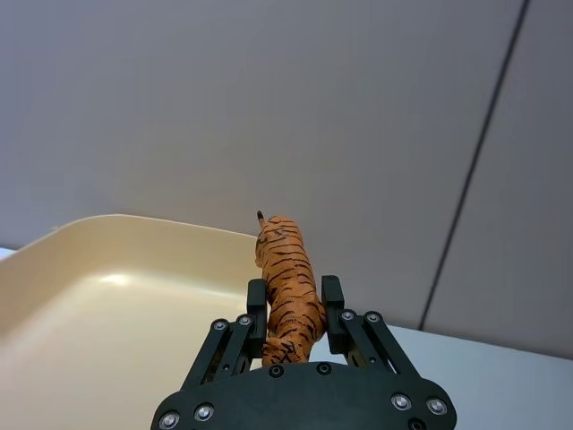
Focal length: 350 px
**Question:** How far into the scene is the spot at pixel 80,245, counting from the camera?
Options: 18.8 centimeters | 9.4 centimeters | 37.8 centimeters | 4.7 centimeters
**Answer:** 37.8 centimeters

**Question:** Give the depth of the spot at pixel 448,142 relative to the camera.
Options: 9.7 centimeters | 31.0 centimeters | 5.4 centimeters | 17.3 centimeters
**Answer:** 31.0 centimeters

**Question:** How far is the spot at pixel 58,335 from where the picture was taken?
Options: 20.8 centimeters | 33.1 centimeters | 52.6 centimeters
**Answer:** 33.1 centimeters

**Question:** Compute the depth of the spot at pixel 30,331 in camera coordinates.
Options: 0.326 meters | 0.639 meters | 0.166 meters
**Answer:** 0.326 meters

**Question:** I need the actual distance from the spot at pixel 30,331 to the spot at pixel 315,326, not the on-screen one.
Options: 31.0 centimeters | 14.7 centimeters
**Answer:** 31.0 centimeters

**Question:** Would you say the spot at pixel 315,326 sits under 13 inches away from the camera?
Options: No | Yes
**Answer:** Yes

